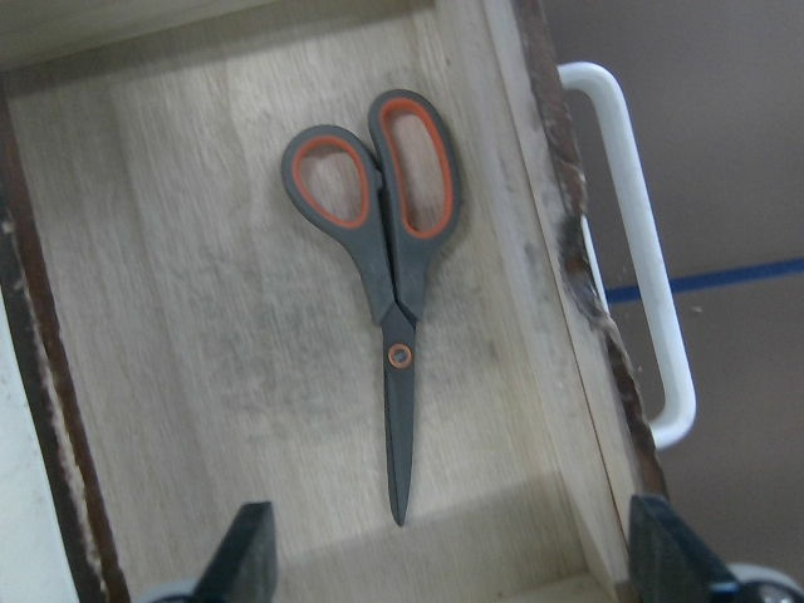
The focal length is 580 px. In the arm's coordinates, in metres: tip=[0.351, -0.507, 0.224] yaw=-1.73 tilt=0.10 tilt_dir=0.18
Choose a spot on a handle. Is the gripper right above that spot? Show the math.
Handle: at (587, 78)
Where the gripper would land: (440, 422)
Offset right in the picture ~ 0.061 m
Offset up in the picture ~ 0.145 m
Picture right, in the arm's axes = (cos(yaw), sin(yaw)) = (cos(-1.73), sin(-1.73)) = (-0.159, -0.987)
Picture up, in the arm's axes = (-sin(yaw), cos(yaw)) = (0.987, -0.159)
Move = offset right * picture right + offset up * picture up = 0.061 * (-0.159, -0.987) + 0.145 * (0.987, -0.159) = (0.133, -0.083) m
New position = tip + move = (0.351, -0.507) + (0.133, -0.083) = (0.484, -0.590) m
Distance to move = sqrt(0.133**2 + (-0.083)**2) = 0.157 m
Lined up (within 0.02 m)? 0.157 >= 0.02, so no
